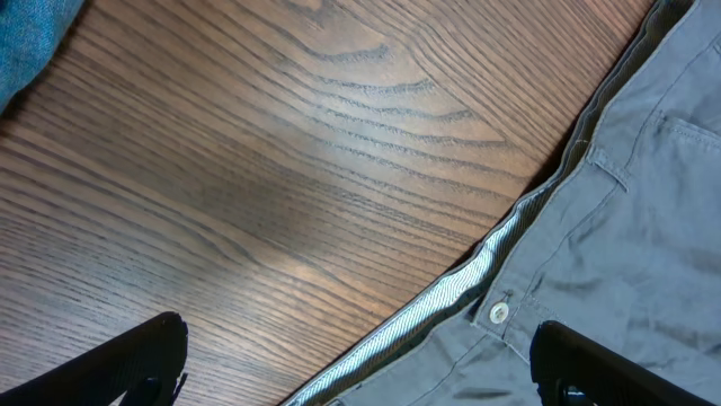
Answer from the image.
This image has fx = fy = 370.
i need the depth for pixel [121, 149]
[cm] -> 16.8
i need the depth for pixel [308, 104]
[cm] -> 18.6
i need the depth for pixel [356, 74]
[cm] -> 18.9
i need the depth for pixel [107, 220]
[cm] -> 17.5
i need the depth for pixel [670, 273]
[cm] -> 29.9
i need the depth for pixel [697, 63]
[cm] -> 24.7
